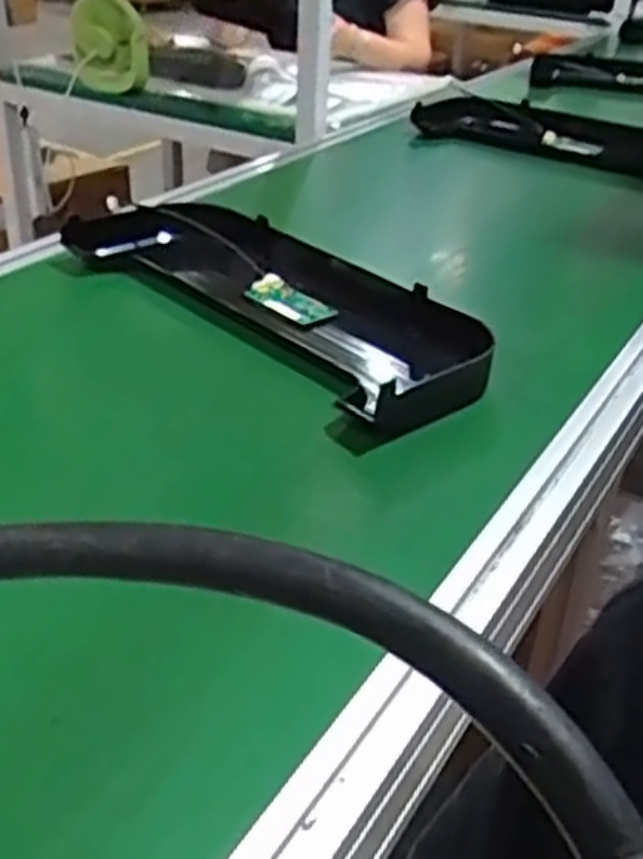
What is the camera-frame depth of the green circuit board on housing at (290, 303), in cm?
96.2
